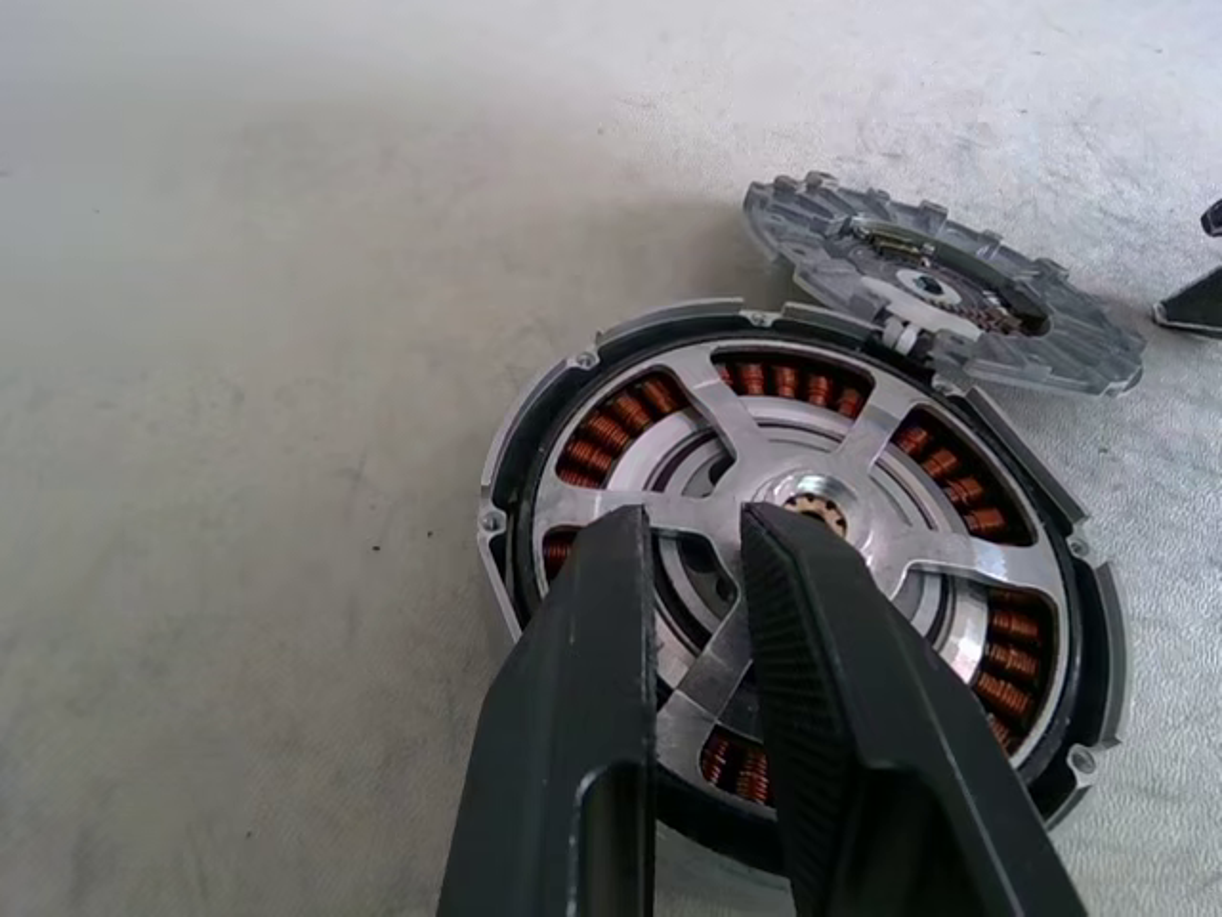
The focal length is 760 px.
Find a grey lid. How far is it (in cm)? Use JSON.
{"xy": [974, 306], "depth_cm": 15.8}
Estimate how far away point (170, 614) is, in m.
0.12
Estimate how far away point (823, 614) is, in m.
0.07
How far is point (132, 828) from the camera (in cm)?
9.7
